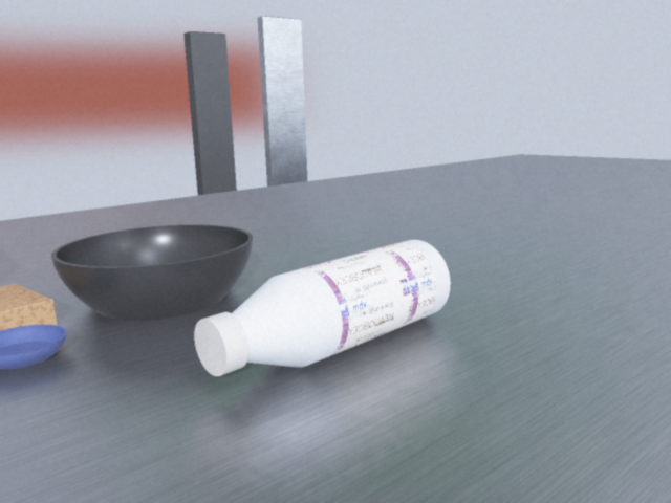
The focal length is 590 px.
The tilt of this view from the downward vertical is 77°.
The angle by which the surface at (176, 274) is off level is 78°.
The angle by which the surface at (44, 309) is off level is 90°.
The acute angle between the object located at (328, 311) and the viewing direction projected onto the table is 47°.
